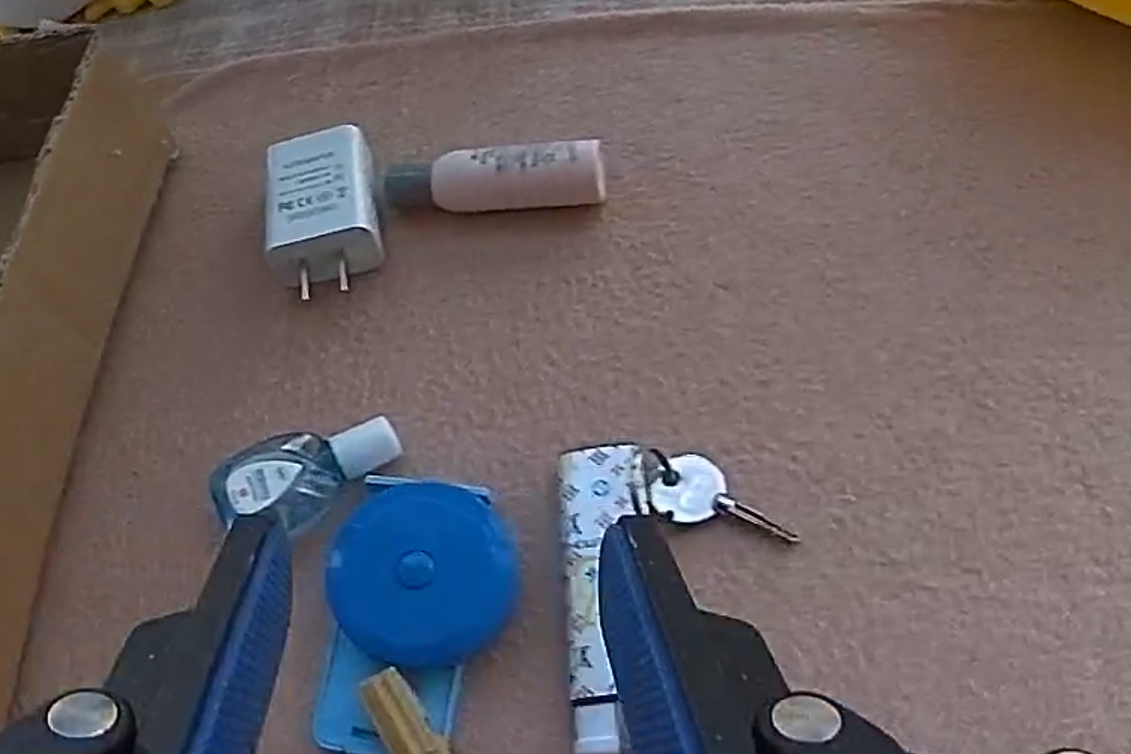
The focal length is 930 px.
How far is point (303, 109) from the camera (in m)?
0.355
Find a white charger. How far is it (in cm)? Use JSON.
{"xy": [316, 182], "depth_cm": 30.0}
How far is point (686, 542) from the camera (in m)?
0.234
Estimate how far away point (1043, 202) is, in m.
0.256
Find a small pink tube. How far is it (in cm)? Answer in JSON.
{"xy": [567, 169], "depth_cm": 28.4}
